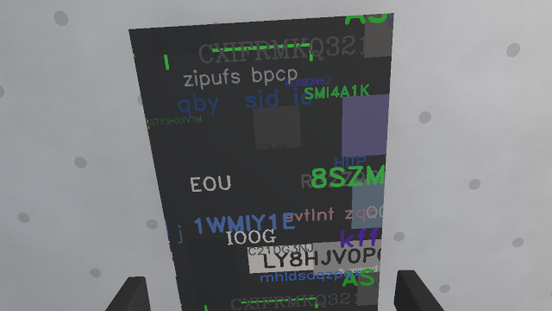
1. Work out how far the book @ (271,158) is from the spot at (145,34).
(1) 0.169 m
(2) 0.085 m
(2)
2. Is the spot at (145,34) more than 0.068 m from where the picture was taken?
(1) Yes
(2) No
(1)
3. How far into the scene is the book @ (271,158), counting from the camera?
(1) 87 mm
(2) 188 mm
(2)
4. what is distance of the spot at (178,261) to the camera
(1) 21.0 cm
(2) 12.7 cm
(1)
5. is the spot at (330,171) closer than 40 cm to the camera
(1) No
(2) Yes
(2)
